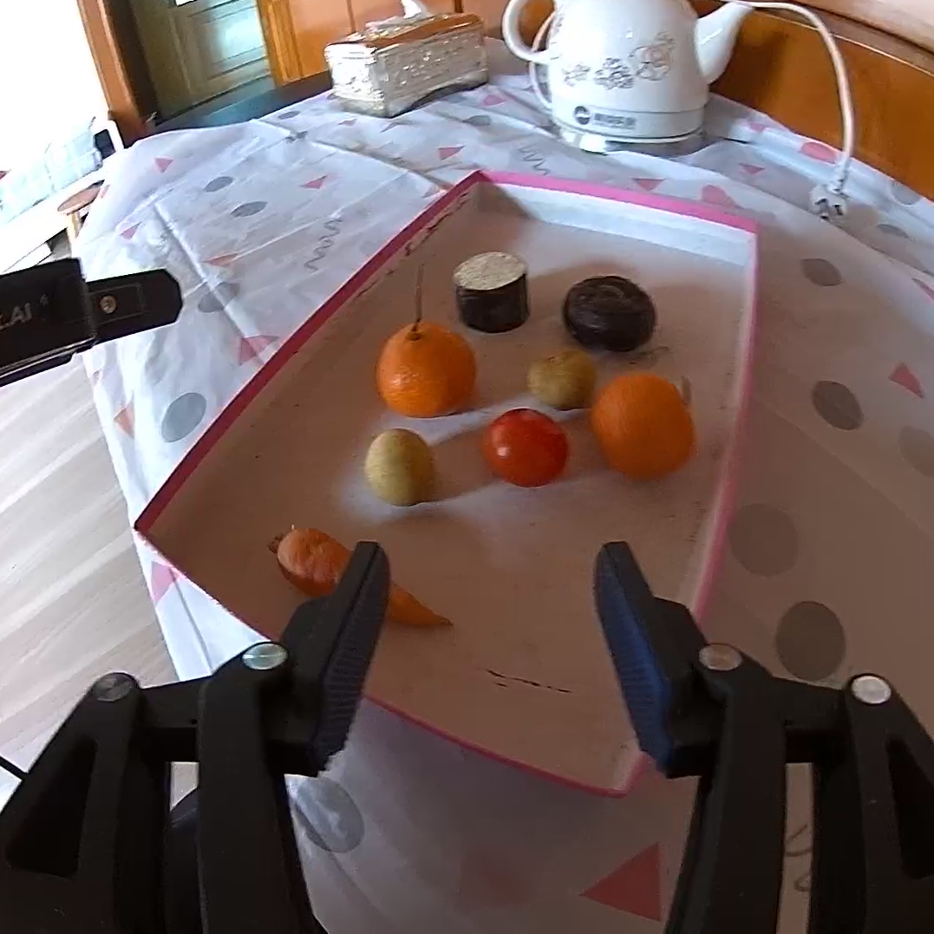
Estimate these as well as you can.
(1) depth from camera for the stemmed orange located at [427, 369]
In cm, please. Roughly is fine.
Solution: About 21 centimeters from the camera.
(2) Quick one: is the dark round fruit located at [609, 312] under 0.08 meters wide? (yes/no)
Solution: yes
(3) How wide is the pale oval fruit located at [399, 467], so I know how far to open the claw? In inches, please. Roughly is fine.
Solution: 1 inch wide.
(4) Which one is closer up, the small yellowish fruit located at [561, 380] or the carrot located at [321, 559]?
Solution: It's the carrot.
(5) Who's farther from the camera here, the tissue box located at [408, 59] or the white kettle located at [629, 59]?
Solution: That's the tissue box.
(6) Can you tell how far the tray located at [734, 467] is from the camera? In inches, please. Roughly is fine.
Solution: Looks like 7 inches.
